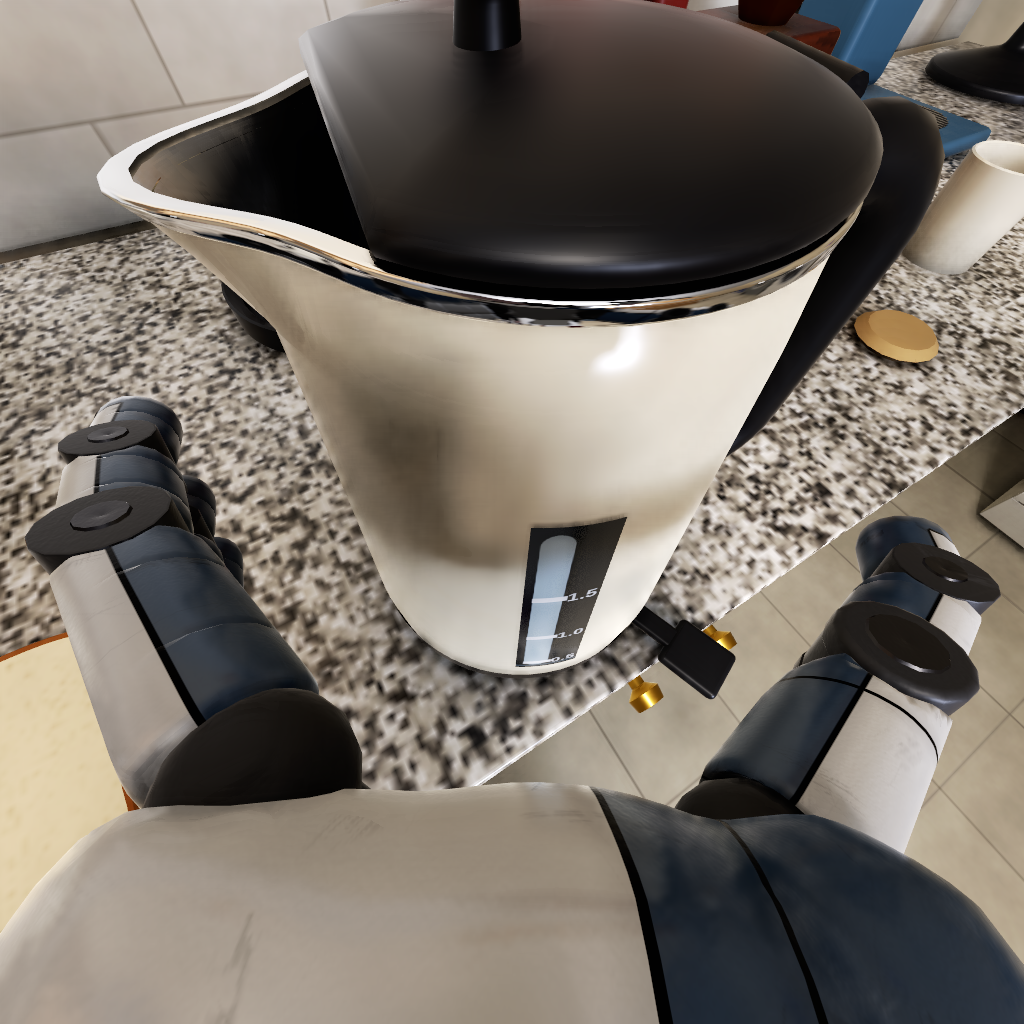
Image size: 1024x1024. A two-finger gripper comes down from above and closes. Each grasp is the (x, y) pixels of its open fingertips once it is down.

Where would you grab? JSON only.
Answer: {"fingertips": [[841, 316], [944, 368]]}

